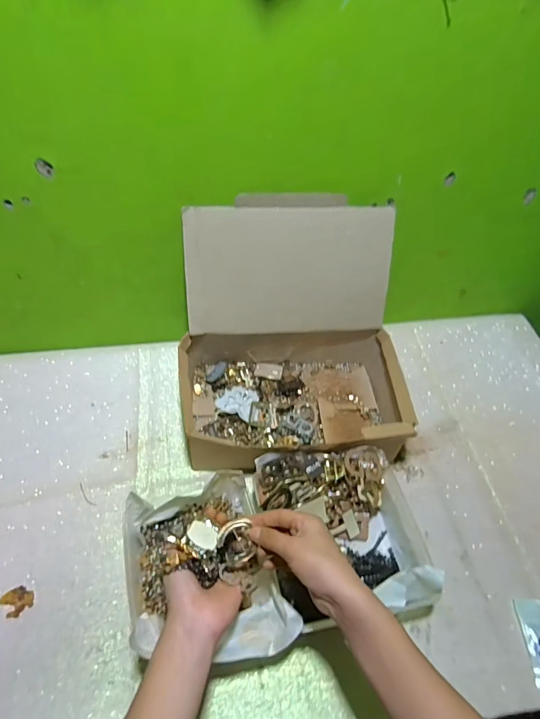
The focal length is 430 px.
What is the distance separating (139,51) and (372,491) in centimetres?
59.3

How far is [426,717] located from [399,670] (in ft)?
0.108

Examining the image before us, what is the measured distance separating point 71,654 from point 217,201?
0.594 m

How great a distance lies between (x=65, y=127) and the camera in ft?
1.642

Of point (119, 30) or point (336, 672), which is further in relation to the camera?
point (336, 672)

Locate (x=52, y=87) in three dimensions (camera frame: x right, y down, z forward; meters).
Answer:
(-0.243, -0.303, 0.469)

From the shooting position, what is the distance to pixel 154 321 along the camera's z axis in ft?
2.343

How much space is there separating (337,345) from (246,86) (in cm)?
42.5

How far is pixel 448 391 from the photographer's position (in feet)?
2.485

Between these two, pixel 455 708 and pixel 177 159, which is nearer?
pixel 455 708

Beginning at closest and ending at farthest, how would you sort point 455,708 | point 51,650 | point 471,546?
1. point 455,708
2. point 51,650
3. point 471,546

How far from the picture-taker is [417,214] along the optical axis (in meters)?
0.784

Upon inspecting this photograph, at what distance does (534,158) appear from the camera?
2.263 feet

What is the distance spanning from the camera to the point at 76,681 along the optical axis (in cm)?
47.4

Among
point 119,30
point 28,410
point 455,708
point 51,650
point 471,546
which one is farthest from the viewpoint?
point 28,410

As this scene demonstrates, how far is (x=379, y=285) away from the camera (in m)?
0.668

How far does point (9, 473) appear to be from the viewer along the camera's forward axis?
0.615 m

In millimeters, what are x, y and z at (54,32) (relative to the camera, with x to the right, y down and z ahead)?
(-221, -336, 432)

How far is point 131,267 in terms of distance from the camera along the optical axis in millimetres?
637

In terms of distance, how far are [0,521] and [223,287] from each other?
0.452 m

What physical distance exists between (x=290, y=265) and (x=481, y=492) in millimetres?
449

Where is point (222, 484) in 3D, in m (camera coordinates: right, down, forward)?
(-0.064, 0.168, 0.568)
